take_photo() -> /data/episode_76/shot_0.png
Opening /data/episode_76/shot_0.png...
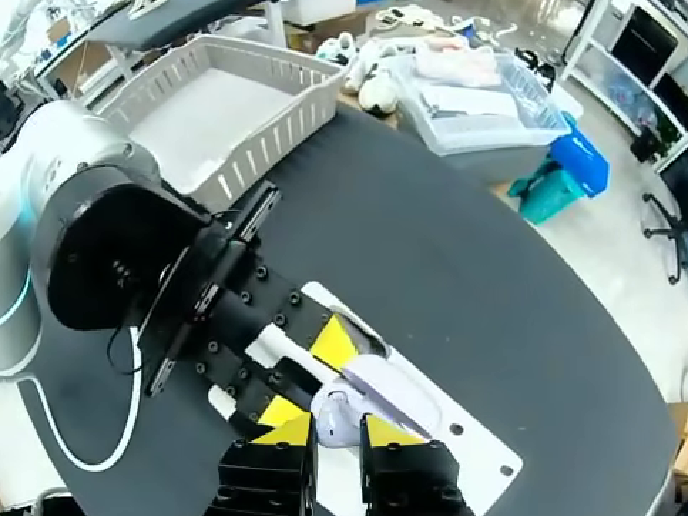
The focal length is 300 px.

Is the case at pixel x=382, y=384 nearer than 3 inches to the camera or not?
no
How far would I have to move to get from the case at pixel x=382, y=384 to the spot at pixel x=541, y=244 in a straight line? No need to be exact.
13 inches
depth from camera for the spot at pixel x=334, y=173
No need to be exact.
14 inches
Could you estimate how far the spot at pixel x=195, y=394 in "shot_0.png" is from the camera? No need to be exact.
10 inches
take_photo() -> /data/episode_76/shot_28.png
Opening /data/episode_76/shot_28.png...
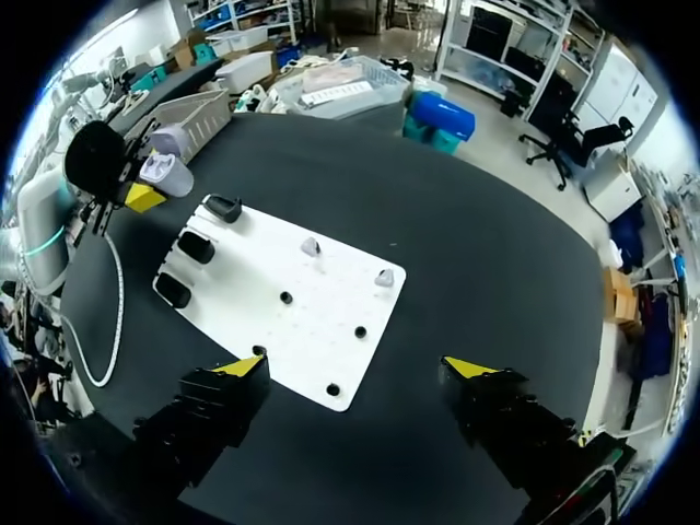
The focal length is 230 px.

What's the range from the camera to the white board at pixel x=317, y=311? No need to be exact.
9 inches
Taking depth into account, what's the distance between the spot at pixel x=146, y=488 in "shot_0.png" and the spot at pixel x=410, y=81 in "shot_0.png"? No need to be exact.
35 inches
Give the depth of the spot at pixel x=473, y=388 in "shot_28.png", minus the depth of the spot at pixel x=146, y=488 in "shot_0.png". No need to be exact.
-6 inches
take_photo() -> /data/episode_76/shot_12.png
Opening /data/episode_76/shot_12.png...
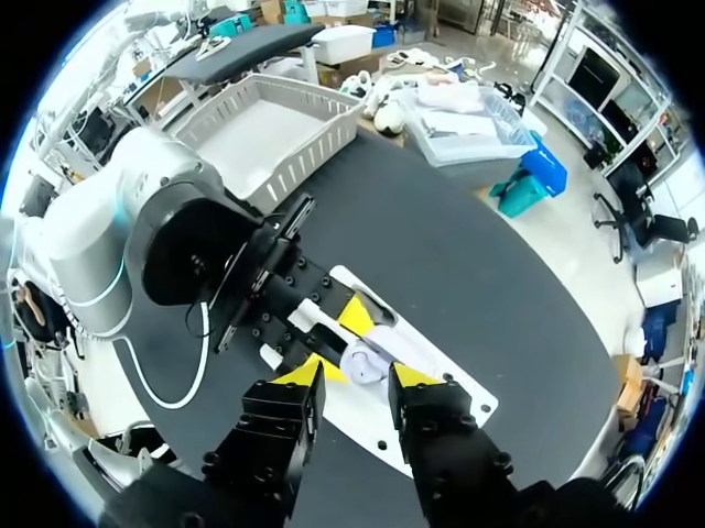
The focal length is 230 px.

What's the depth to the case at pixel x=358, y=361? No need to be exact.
5 inches
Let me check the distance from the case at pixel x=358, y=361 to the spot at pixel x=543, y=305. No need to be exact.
13 inches
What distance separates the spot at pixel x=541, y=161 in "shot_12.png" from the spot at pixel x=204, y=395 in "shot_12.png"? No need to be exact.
56 inches
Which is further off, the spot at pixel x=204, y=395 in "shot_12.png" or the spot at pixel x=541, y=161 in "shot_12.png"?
the spot at pixel x=541, y=161 in "shot_12.png"
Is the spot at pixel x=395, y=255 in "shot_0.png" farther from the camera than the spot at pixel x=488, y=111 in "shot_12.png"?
no
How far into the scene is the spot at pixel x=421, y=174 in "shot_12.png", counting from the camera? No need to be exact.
13 inches
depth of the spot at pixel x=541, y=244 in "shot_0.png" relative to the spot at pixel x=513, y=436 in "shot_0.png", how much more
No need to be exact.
3 inches
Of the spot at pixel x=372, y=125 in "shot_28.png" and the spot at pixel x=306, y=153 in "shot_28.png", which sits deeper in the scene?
the spot at pixel x=372, y=125 in "shot_28.png"
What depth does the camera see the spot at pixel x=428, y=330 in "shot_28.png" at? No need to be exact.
9 inches
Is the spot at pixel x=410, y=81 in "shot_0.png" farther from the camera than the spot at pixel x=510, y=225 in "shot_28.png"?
yes
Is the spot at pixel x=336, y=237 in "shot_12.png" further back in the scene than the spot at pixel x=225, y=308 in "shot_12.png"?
yes
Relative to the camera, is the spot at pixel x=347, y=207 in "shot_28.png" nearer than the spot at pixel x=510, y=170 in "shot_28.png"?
yes
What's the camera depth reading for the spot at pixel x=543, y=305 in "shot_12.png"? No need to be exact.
11 inches
